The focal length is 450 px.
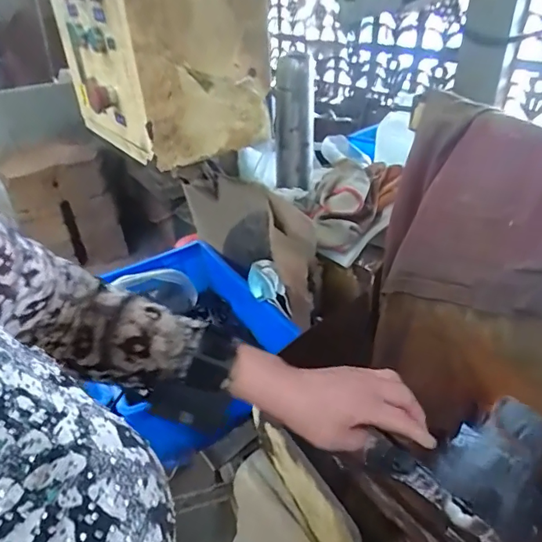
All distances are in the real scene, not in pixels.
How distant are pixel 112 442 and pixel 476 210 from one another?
474 millimetres

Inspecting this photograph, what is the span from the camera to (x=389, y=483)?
1.484 feet

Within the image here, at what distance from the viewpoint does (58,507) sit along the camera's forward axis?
0.174 m

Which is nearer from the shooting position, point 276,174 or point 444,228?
point 444,228

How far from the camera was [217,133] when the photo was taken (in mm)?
631

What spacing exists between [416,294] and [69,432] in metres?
0.455

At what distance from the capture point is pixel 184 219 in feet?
7.362

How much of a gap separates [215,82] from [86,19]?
0.601 feet

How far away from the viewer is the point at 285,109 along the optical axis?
768mm

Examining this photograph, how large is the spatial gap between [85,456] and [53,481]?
0.016m

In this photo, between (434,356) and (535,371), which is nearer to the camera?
(535,371)

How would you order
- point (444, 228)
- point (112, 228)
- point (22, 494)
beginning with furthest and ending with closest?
1. point (112, 228)
2. point (444, 228)
3. point (22, 494)

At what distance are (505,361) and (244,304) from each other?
0.461 metres

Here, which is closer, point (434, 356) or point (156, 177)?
point (434, 356)

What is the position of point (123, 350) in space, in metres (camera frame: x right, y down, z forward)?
(-0.127, 0.069, 0.390)

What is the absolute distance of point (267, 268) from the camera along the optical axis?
2.666ft

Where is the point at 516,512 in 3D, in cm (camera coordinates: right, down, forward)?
(30.3, 29.9, 55.8)

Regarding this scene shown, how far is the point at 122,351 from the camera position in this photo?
1.278 ft

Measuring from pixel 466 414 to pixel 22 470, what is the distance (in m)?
0.553

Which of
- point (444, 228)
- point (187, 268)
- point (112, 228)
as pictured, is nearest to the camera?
point (444, 228)

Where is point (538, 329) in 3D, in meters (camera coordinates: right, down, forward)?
(0.272, 0.060, 0.460)

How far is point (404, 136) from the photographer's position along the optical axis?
3.002 ft

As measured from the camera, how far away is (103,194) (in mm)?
2145
